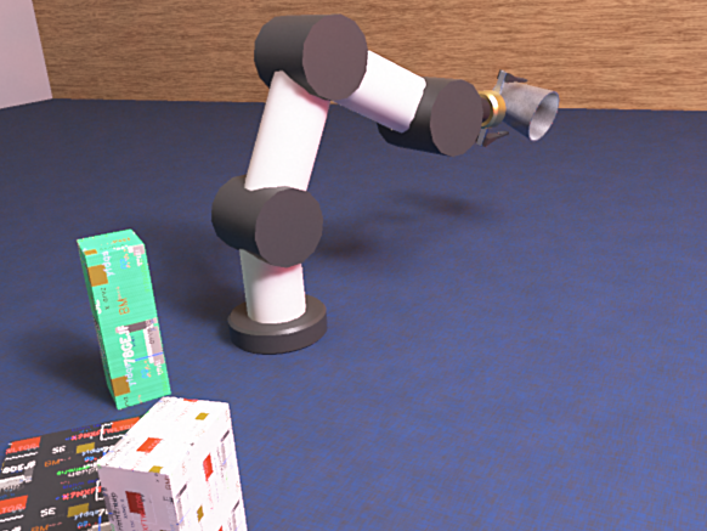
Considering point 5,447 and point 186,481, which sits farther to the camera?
point 5,447

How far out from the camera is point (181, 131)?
2.670 meters

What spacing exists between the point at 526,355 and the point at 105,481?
576mm

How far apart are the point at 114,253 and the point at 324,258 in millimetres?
547

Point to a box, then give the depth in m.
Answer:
(124, 317), 0.852 m

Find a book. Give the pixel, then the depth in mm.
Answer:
[54, 495], 718 mm

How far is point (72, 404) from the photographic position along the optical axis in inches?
35.53

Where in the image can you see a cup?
(525, 107)

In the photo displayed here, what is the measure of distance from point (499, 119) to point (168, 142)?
158.8 centimetres

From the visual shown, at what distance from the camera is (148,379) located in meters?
0.888

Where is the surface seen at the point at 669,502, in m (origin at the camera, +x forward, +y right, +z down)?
(0.664, 0.290, 0.217)

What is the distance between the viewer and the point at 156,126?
280.7 cm

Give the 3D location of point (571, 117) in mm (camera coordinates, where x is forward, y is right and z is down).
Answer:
(2447, 735, -500)

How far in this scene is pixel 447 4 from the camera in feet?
8.844

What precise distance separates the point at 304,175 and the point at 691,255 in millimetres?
692

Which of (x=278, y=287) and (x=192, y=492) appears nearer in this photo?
(x=192, y=492)

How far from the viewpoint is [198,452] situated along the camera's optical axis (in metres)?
0.546

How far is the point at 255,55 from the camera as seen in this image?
3.205 ft

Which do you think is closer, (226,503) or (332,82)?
(226,503)

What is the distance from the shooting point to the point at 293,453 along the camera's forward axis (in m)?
0.774
